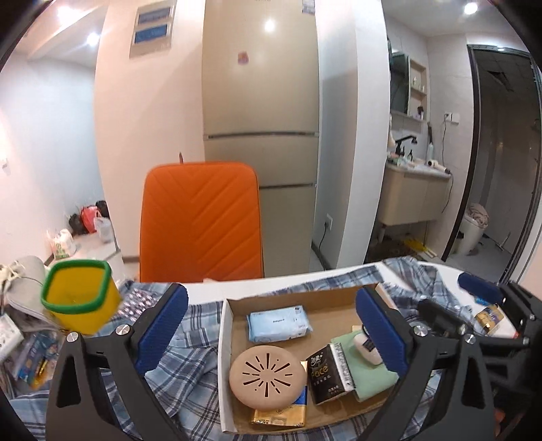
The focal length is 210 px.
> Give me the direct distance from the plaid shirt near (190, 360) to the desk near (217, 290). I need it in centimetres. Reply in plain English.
About 14.9 cm, straight-line.
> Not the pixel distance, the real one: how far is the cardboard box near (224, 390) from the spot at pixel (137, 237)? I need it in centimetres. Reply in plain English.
166.1 cm or so.
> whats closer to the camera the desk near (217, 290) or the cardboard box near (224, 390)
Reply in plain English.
Closer: the cardboard box
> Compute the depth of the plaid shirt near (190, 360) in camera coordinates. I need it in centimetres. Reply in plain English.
21.5 cm or so.
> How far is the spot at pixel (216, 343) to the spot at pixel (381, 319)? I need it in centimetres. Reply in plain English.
24.0 cm or so.
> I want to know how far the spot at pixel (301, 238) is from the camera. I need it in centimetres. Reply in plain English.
That's 111.4 cm.
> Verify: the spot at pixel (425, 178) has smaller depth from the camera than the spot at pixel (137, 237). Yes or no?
Yes.
